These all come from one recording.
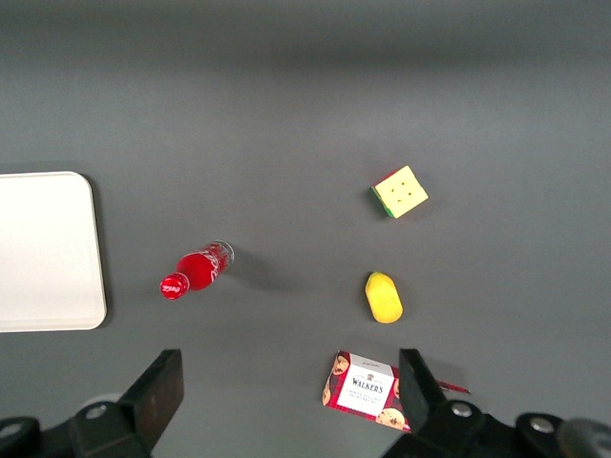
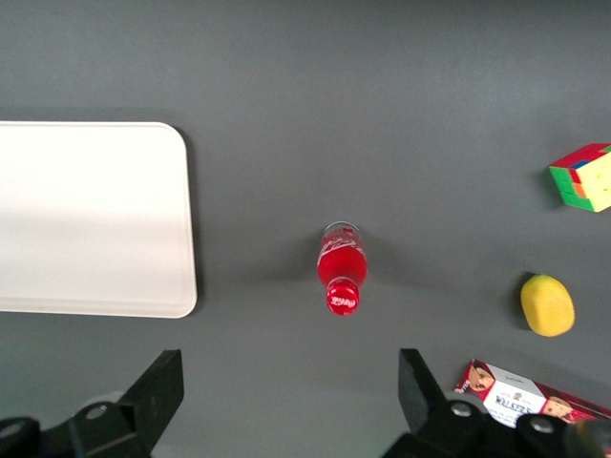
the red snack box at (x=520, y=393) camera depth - 486 millimetres.
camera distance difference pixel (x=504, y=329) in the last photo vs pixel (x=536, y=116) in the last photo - 69 millimetres.
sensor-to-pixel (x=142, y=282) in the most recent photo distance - 518 millimetres.
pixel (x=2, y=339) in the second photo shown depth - 555 millimetres.
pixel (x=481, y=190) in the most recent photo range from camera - 464 millimetres.
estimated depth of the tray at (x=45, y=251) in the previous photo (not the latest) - 615 millimetres.
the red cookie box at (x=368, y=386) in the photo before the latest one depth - 587 millimetres.
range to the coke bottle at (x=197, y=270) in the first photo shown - 472 millimetres.
